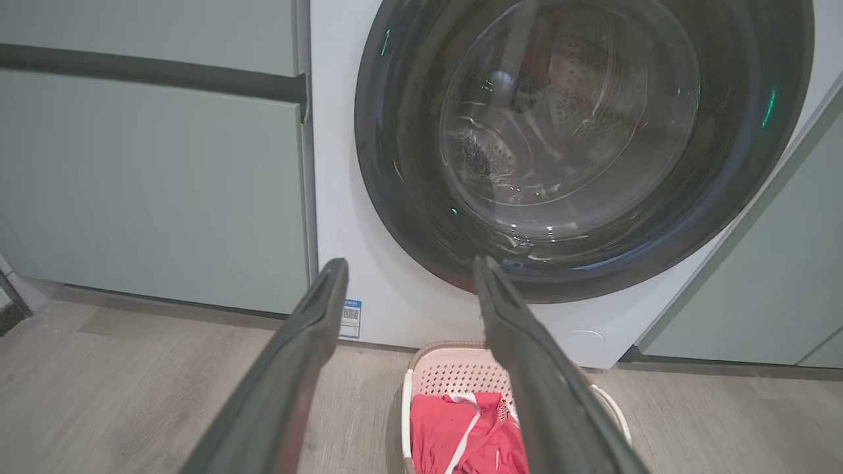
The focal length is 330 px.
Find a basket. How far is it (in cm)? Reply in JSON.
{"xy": [455, 367], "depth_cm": 55.7}
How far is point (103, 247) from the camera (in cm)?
53.6
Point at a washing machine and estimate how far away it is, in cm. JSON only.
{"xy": [554, 135], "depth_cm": 42.3}
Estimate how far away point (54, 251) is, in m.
0.55
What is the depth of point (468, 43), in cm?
35.2
